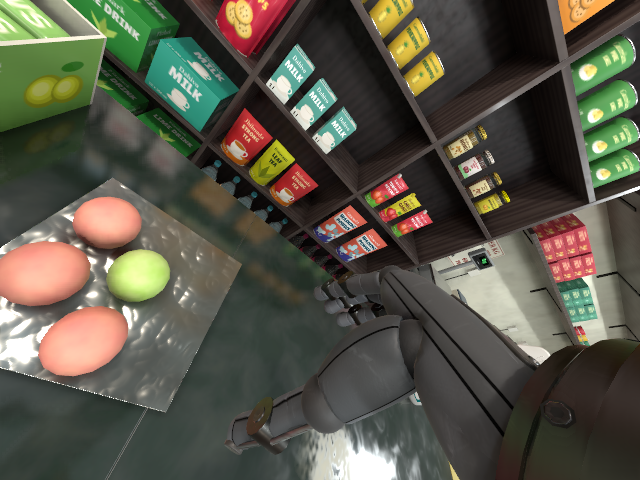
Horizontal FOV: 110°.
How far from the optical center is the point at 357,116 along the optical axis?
3.847 ft

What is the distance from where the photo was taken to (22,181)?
19.5cm

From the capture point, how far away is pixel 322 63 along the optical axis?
1.042 metres

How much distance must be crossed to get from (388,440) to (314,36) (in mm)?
1373

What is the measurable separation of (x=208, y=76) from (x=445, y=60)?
1013 mm

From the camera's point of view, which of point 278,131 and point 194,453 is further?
point 278,131

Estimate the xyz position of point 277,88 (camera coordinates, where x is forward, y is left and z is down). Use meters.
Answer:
(0.889, 0.167, -0.595)

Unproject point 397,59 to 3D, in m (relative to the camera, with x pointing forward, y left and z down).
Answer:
(0.775, -0.266, -0.619)

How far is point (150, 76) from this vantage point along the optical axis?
931mm

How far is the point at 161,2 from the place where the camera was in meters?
0.980

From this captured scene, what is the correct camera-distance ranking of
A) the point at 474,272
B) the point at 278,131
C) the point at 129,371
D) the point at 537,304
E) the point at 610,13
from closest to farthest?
the point at 129,371
the point at 610,13
the point at 278,131
the point at 474,272
the point at 537,304

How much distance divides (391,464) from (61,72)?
0.656m

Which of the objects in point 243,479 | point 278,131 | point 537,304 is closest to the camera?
point 243,479

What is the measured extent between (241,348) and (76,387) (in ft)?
0.453

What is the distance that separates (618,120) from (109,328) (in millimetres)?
1523

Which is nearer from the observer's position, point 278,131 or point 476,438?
point 476,438

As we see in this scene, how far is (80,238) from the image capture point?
195mm

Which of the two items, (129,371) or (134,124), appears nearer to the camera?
(129,371)

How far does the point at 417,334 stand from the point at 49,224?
11.51 inches

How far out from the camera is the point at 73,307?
0.604ft

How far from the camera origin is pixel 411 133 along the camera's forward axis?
112.6 cm

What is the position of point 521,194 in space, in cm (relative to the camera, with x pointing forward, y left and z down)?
(124.8, -111.2, -25.1)

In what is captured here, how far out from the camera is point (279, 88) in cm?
88.8
